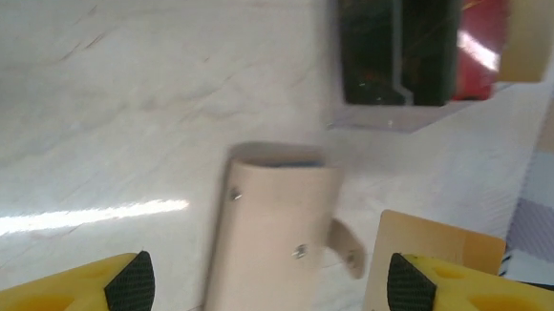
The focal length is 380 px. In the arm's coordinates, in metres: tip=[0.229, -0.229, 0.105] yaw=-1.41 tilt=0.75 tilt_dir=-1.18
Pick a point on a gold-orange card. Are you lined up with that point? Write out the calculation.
Gold-orange card: pixel (415, 238)
Where the gripper would land, going straight down: (126, 171)
Error right in the picture ≈ 0.103 m
Error up in the picture ≈ -0.041 m
Picture right, in the arm's axes = (cos(yaw), sin(yaw)) = (cos(-1.41), sin(-1.41)) = (0.160, -0.987)
Picture up, in the arm's axes = (-sin(yaw), cos(yaw)) = (0.987, 0.160)
Move = error right × picture right + error up × picture up = 0.103 × (0.160, -0.987) + (-0.041) × (0.987, 0.160) = (-0.024, -0.108) m
Goal = tip + move = (0.229, -0.229) + (-0.024, -0.108) = (0.205, -0.337) m
Length of the move = √((-0.024)² + (-0.108)²) = 0.111 m
Lined up (within 0.02 m)? 0.111 ≥ 0.02, so no
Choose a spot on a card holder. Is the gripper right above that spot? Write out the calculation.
Card holder: pixel (426, 17)
Where the gripper would land, going straight down: (126, 171)
Error right in the picture ≈ 0.131 m
Error up in the picture ≈ 0.060 m
Picture right, in the arm's axes = (cos(yaw), sin(yaw)) = (cos(-1.41), sin(-1.41)) = (0.160, -0.987)
Picture up, in the arm's axes = (-sin(yaw), cos(yaw)) = (0.987, 0.160)
Move = error right × picture right + error up × picture up = 0.131 × (0.160, -0.987) + 0.060 × (0.987, 0.160) = (0.080, -0.120) m
Goal = tip + move = (0.229, -0.229) + (0.080, -0.120) = (0.309, -0.349) m
Length of the move = √(0.080² + (-0.120)²) = 0.144 m
Lined up (within 0.02 m)? 0.144 ≥ 0.02, so no
